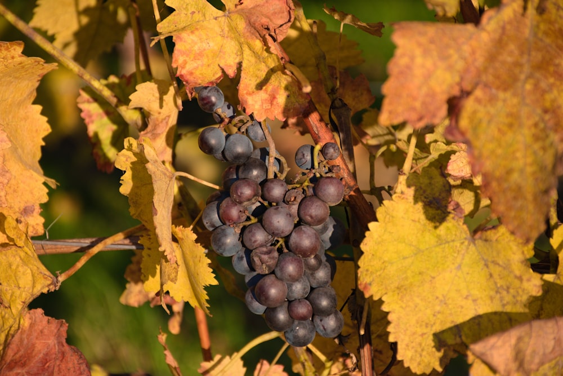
Operator: Report the depth value at the single grape near [271, 291]. I need it in m. Just the number.
Robot: 0.365
Operator: Tell me which of point [246, 102] and the yellow grape leaf near [107, 119] is more distant from the lens.
Robot: yellow grape leaf near [107, 119]
Operator: If you measured straight from the grape cluster near [276, 226] to the yellow grape leaf near [107, 119] with a ruler, what would you get? I need it in m. Just the number.
Robot: 0.170
Operator: Work out how far the single grape near [271, 291] is from point [443, 202]. I need it in m. Just the number.
Robot: 0.085
Operator: What's the camera's distance to the grape cluster near [276, 226]? I need it in m. Just the number.
Robot: 0.357
Operator: How far does point [538, 10] lie from the point of view of this shot? I need it in m. Just the number.
Robot: 0.307
